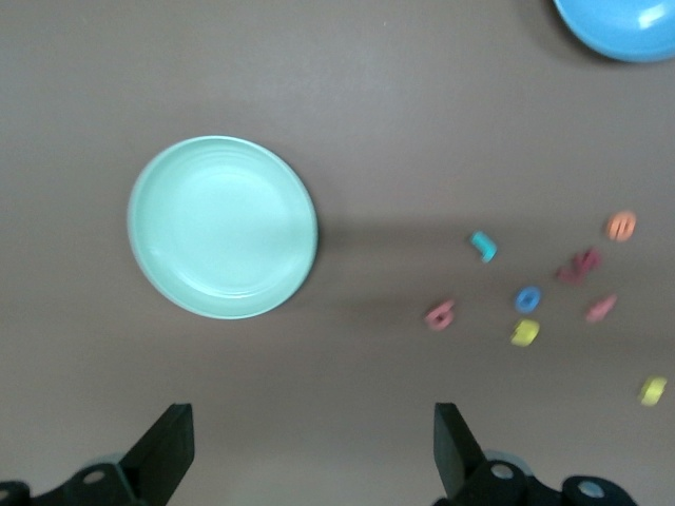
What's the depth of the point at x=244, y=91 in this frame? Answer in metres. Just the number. 0.418
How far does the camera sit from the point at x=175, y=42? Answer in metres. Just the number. 0.408
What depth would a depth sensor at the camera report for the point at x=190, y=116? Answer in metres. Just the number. 0.426
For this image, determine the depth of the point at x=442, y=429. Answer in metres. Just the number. 0.136
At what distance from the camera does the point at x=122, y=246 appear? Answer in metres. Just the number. 0.464
